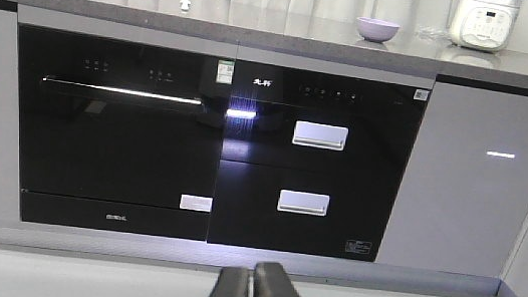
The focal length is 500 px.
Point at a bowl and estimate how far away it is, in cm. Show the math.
Position in the image: (375, 30)
Edge pixels: (357, 27), (394, 33)
Size in pixels = √((394 − 357)² + (33 − 27)²) = 37 px
Physical size ≈ 10.9 cm
Depth = focal length × physical size ÷ size in pixels = 500 × 10.9 ÷ 37 = 147.3 cm
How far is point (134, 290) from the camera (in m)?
1.533
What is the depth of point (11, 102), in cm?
140.6
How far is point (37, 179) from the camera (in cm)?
151.3
